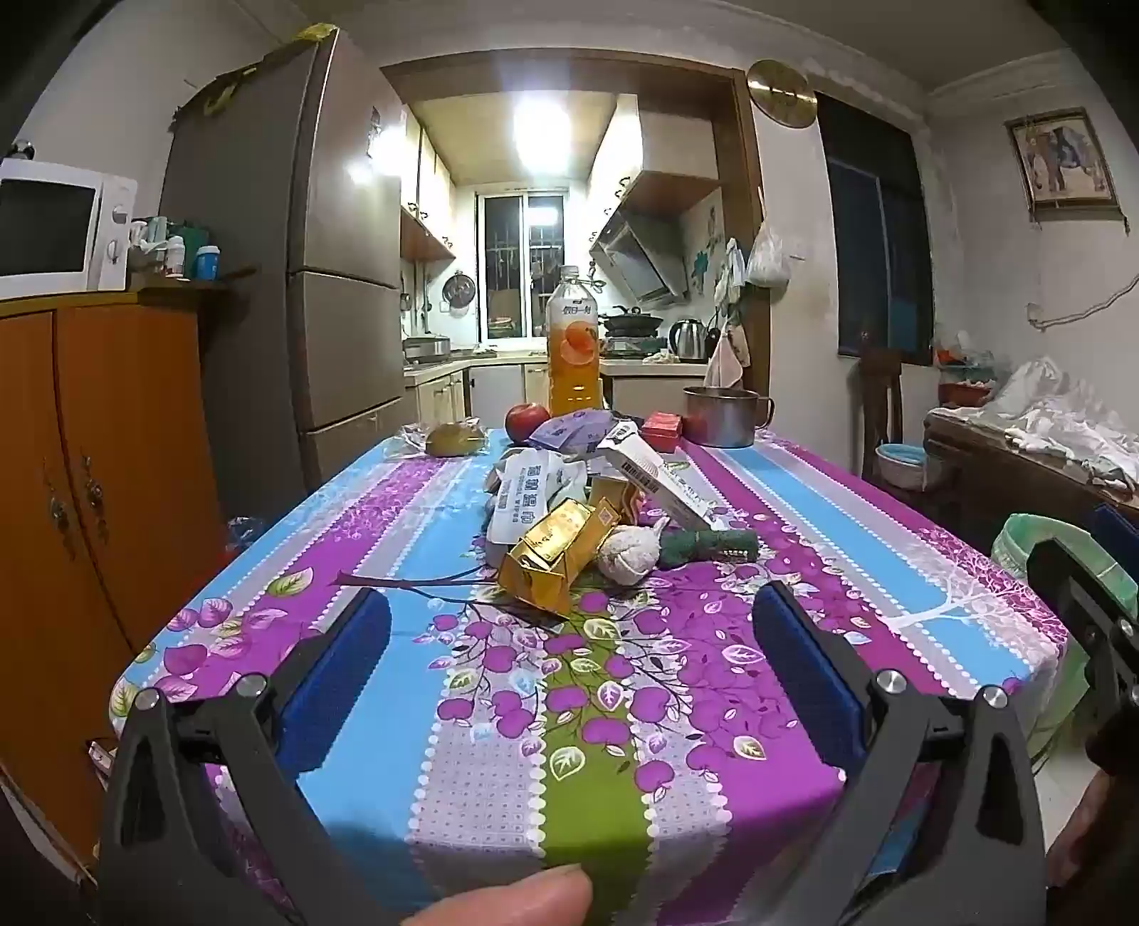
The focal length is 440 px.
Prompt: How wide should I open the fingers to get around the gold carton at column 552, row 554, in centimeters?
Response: 4.2 centimeters

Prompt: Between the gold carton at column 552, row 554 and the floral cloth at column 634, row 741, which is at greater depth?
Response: the gold carton

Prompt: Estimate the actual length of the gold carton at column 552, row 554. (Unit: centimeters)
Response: 7.0 centimeters

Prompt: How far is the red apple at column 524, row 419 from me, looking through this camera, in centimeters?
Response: 69.4 centimeters

